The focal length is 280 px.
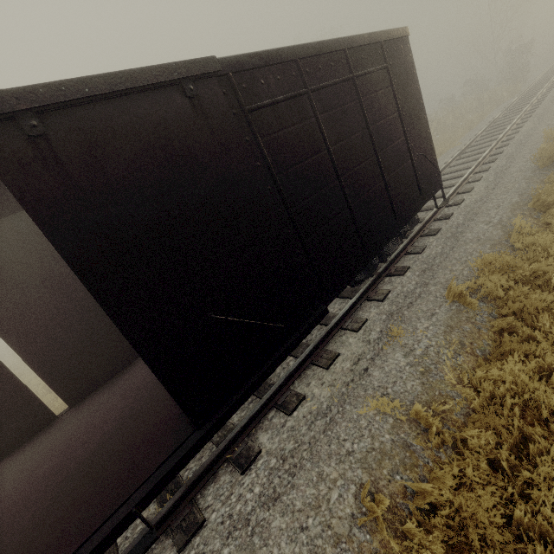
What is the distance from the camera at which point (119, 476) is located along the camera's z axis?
10.1 feet

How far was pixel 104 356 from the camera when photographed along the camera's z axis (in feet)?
18.1

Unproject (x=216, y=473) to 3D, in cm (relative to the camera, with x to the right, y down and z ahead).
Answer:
(-89, 290, 409)

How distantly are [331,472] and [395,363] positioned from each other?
6.39 feet

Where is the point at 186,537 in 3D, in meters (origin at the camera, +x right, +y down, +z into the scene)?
(-1.12, 3.21, 3.42)

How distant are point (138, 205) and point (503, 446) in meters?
4.69

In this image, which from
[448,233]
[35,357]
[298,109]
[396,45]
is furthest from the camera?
[448,233]

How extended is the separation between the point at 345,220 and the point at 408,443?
3.41m

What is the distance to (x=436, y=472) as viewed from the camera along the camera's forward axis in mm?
3256

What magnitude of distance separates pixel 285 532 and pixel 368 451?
1.34m

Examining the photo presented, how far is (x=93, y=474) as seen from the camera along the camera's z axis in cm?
330

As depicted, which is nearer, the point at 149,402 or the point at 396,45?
the point at 149,402

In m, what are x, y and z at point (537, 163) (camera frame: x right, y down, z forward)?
(8.45, -3.69, 8.97)

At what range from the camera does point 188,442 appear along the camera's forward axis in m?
3.08

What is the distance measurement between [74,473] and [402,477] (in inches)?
158

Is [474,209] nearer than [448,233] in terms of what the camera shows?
No

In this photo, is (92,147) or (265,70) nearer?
(92,147)

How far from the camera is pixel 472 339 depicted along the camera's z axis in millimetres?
4555

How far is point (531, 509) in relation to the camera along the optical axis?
2.71 m

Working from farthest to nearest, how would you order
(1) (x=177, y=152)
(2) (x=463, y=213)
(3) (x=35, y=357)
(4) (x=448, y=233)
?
(2) (x=463, y=213), (4) (x=448, y=233), (3) (x=35, y=357), (1) (x=177, y=152)

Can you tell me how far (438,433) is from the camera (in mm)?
3605

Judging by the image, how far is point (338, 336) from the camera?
18.5ft
